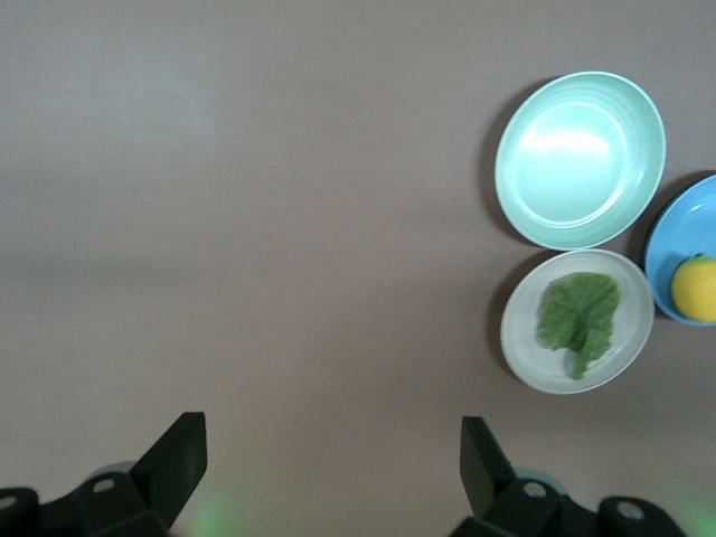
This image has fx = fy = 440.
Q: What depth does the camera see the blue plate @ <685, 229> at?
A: 54.0 cm
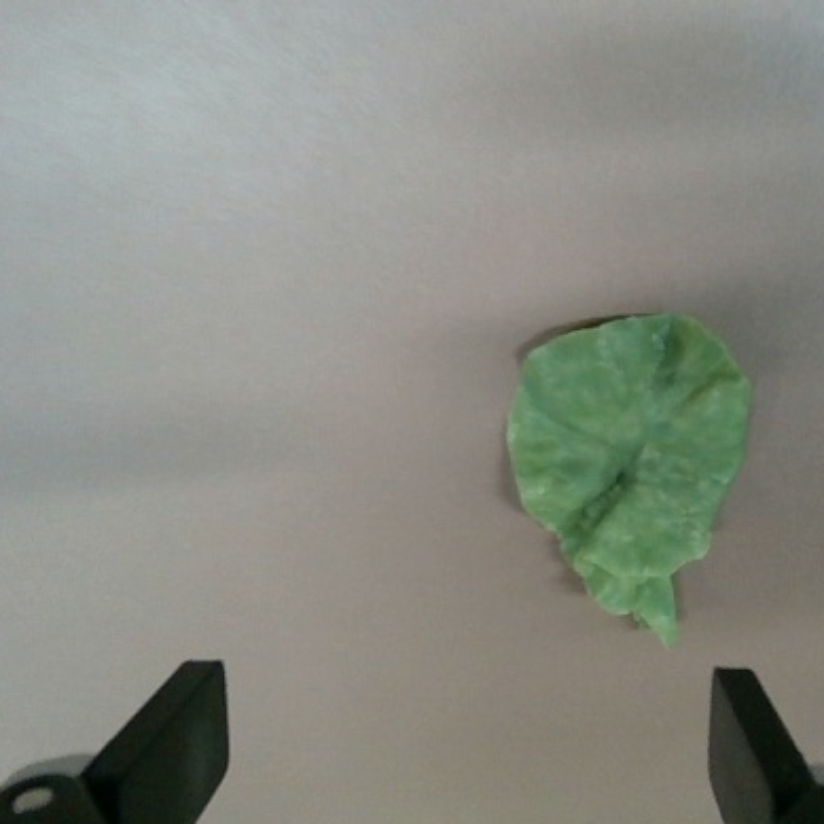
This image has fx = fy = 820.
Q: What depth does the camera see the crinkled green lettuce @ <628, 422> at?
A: 34.1 cm
